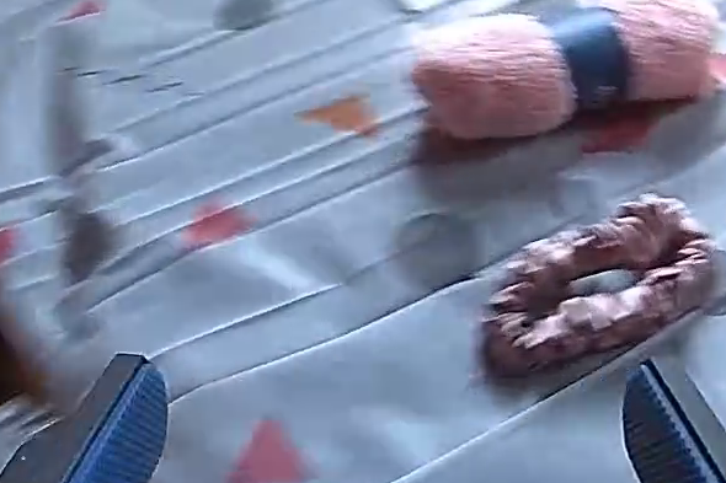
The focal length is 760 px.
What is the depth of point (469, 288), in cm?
25.4
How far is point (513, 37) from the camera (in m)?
0.278
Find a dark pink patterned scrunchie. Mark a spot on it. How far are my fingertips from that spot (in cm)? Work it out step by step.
Where the fingertips would meet: pixel (391, 354), depth ≈ 13.1 cm
Dark pink patterned scrunchie: pixel (543, 322), depth ≈ 23.0 cm
Ahead = object depth - fingertip depth = 23.0 - 13.1 = 9.9 cm
Right of the fingertips ≈ 4.7 cm
Down from the fingertips ≈ 1.7 cm
Distance = √(ahead² + right² + down²) = √(9.9² + 4.7² + 1.7²) = 11.1 cm
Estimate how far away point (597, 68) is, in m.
0.273
